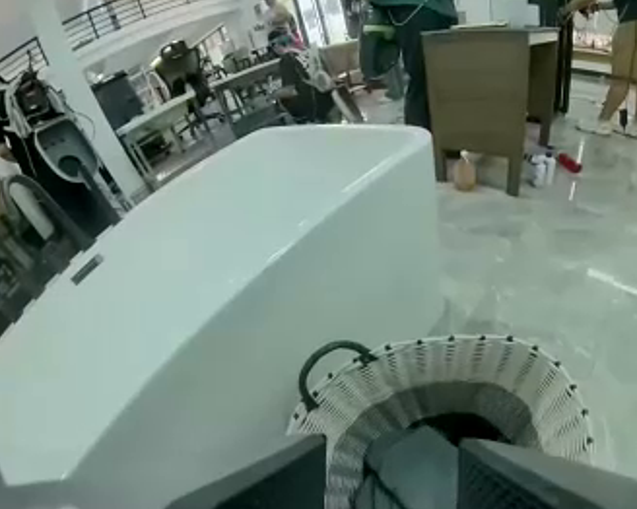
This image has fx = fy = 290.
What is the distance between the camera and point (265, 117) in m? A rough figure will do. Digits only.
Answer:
3.4
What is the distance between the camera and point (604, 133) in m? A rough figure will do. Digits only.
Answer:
1.5
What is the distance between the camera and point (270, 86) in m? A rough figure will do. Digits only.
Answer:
3.3
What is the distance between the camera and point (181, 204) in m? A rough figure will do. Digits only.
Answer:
0.9
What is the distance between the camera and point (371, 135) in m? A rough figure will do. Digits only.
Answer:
0.7
